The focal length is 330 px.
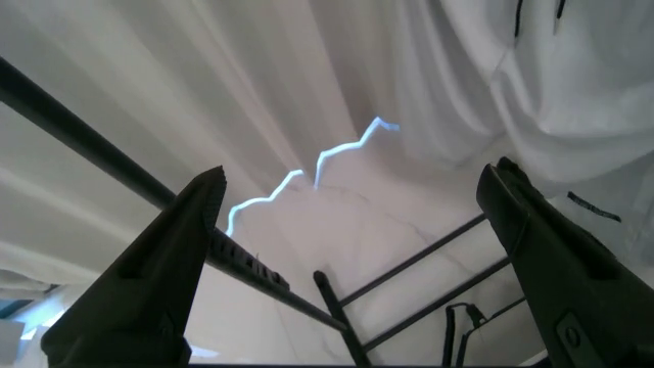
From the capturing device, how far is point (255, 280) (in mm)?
501

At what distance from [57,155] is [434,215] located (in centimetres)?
108.1

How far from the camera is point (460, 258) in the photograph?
0.987m

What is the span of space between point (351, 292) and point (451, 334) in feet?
0.995

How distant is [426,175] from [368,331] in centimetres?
54.7

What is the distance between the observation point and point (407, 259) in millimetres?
1034

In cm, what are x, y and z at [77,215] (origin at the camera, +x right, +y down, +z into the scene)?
(-75.8, 9.3, 100.9)

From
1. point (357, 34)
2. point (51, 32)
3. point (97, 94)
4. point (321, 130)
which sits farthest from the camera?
point (321, 130)

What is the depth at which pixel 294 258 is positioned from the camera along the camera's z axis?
3.770ft

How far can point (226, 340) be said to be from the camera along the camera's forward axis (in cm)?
106.5

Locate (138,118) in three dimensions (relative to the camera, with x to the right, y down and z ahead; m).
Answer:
(-0.507, -0.182, 0.901)

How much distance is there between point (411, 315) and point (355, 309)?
16.5 cm

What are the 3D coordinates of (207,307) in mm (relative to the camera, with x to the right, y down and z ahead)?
(-402, 422, 1141)

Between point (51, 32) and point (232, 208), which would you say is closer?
point (51, 32)

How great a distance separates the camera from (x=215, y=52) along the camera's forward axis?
2.730 feet

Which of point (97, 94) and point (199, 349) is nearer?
point (97, 94)

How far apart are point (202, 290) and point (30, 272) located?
22.76 inches

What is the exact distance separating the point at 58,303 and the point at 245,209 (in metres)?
0.843

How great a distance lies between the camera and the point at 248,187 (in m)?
1.237

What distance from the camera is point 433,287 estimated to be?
3.178ft

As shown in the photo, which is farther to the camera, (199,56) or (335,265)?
(335,265)

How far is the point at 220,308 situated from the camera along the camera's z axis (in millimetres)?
1128

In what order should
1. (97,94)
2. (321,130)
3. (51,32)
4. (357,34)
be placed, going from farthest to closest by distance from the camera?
(321,130)
(357,34)
(97,94)
(51,32)
